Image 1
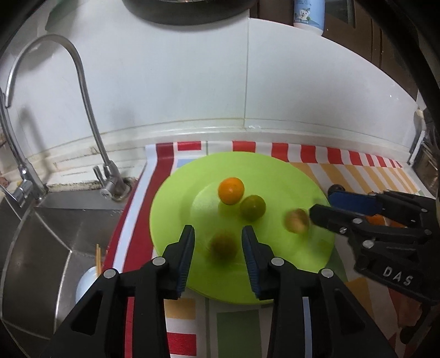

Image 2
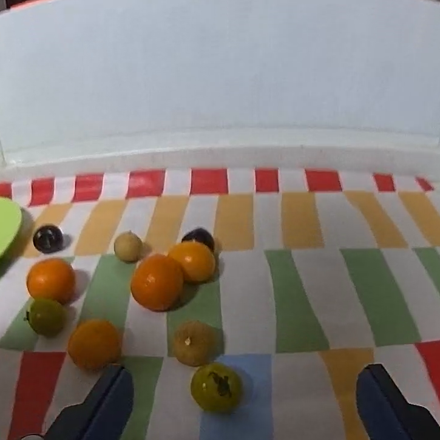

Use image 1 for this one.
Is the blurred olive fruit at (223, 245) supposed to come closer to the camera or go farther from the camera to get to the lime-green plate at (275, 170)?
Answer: farther
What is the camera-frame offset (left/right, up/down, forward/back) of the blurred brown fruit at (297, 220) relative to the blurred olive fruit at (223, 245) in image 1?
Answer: right by 82 mm, up by 18 mm, forward by 17 mm
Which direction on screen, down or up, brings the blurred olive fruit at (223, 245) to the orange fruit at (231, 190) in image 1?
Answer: up
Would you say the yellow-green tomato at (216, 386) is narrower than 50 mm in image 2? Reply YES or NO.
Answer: YES
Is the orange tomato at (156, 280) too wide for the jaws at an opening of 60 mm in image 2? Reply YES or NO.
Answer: NO
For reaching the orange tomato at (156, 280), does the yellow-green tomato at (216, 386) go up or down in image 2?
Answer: up
